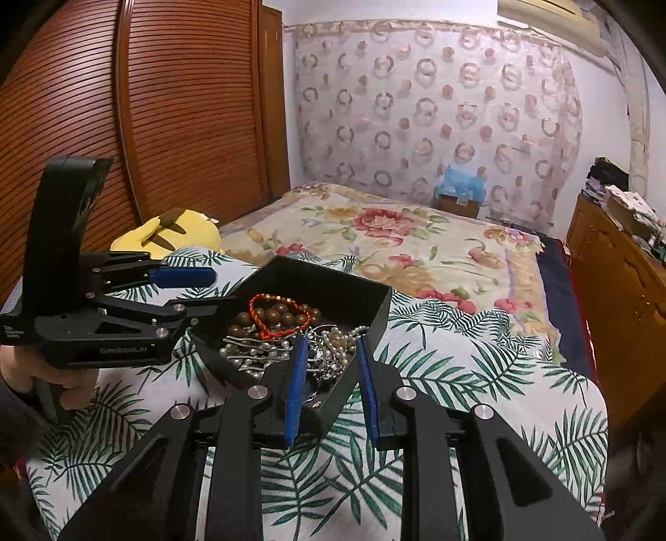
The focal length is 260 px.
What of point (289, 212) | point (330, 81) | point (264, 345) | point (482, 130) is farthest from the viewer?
point (330, 81)

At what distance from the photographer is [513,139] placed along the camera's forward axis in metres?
1.268

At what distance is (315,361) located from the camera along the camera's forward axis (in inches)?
8.19

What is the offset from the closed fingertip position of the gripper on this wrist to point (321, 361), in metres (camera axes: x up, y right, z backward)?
(-0.030, -0.010, -0.077)

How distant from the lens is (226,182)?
1053mm

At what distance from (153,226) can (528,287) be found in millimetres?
1226

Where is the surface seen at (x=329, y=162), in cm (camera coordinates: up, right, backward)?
(102.4, -1.9, -204.9)

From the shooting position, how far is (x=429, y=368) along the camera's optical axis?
8.30 inches

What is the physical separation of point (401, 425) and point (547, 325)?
80.6 cm

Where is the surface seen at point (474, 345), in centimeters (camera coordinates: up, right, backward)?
(-6.4, 14.0, -21.9)

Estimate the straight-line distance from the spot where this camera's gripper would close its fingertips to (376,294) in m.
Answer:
0.104

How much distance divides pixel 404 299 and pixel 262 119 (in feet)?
3.640

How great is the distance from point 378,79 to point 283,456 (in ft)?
6.984

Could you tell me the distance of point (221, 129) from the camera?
91.6cm

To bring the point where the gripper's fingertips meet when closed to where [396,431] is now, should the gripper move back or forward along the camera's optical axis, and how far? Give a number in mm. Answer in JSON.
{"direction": "back", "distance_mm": 64}

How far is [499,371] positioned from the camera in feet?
0.632

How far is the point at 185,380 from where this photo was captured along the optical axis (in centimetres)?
20.6

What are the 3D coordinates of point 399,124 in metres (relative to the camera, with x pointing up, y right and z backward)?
(1.175, 0.511, -1.618)

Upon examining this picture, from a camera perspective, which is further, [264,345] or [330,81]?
[330,81]

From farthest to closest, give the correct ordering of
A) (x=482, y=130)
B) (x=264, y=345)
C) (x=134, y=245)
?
(x=482, y=130) → (x=134, y=245) → (x=264, y=345)

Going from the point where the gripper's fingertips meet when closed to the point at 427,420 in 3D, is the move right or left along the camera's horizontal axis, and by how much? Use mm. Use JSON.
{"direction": "right", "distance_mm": 27}

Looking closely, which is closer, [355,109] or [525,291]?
[525,291]

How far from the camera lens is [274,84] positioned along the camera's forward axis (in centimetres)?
154.9

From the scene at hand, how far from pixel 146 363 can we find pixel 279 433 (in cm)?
8.9

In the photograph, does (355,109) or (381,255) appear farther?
(355,109)

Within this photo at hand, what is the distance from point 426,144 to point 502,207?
2.442 feet

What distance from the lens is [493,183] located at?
1521 mm
